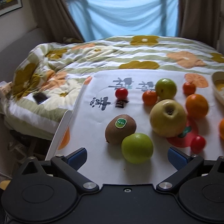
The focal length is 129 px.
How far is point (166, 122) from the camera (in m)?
0.211
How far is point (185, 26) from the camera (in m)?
1.051
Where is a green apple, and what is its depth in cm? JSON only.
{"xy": [137, 147], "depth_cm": 19.4}
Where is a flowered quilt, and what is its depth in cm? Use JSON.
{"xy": [130, 52], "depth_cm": 91.5}
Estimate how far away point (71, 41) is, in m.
1.289
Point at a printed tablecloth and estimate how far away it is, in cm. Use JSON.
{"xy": [95, 138], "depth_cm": 25.9}
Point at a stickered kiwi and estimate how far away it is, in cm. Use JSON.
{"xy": [120, 129], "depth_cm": 22.5}
